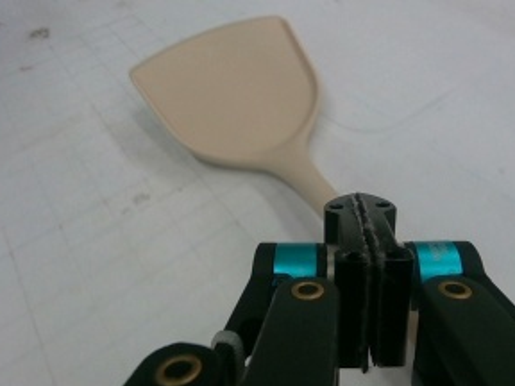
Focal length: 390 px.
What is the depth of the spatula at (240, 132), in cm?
21.8
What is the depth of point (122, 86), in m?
0.27
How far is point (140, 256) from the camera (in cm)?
18.1
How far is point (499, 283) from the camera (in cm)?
15.9
